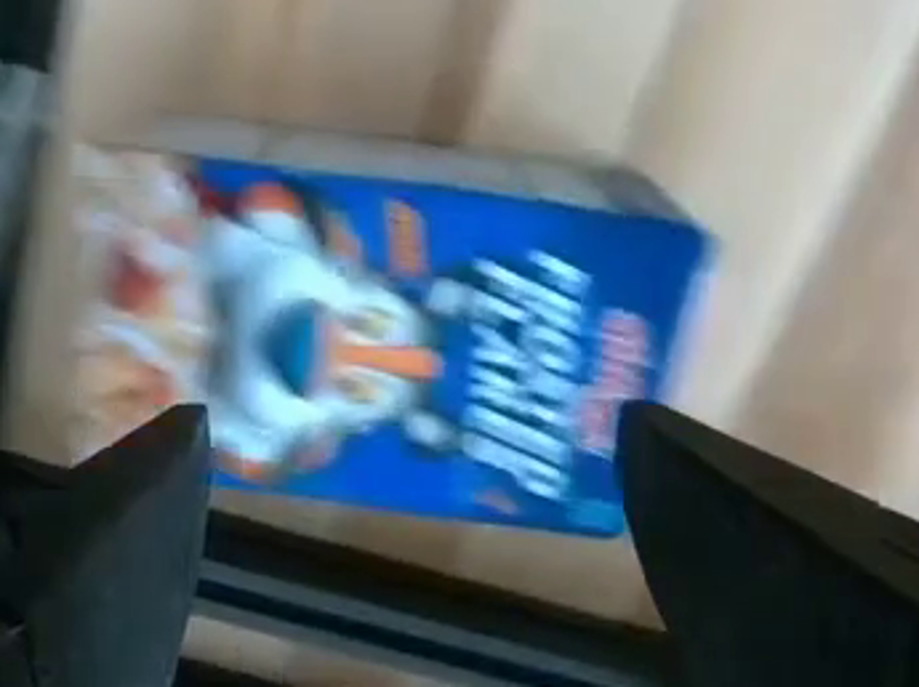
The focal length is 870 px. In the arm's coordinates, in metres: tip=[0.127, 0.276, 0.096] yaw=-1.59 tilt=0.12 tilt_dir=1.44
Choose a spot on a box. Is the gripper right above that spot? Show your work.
Box: at (406, 302)
Where the gripper would land: (429, 296)
Gap right in the image: about -0.004 m
Gap up in the image: about -0.001 m
Image right, in the arm's axes = (cos(yaw), sin(yaw)) = (cos(-1.59), sin(-1.59)) = (-0.019, -1.000)
Image up, in the arm's axes = (-sin(yaw), cos(yaw)) = (1.000, -0.019)
Move = gap right * image right + gap up * image up = -0.004 * (-0.019, -1.000) + (-0.001) * (1.000, -0.019) = (-0.001, 0.004) m
Goal = tip + move = (0.127, 0.276) + (-0.001, 0.004) = (0.126, 0.280) m
Distance to move = sqrt((-0.001)^2 + 0.004^2) = 0.004 m
Lined up (within 0.02 m)? 0.004 < 0.02, so yes
